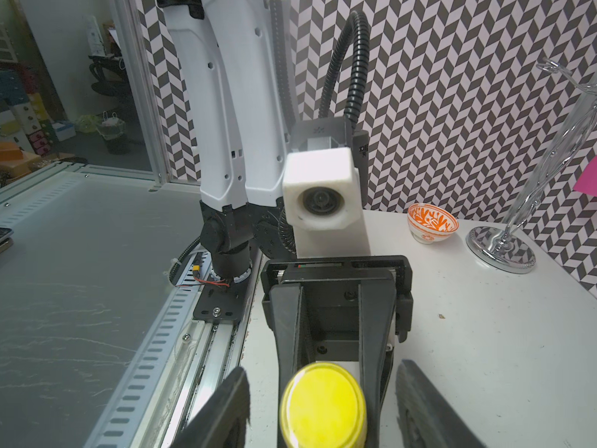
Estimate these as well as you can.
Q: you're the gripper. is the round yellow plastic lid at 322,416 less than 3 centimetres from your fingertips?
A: Yep
